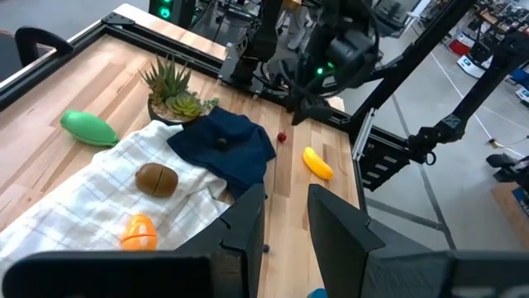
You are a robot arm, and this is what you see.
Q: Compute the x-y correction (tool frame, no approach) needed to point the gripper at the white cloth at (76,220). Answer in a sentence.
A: The gripper is lined up with the white cloth once it moves 10.6 in left and 6.2 in down.
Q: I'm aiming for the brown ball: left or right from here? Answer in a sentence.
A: Horizontally, the brown ball is offset from the gripper to the left.
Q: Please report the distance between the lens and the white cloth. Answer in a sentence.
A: The distance from the camera to the white cloth is 14.3 in.
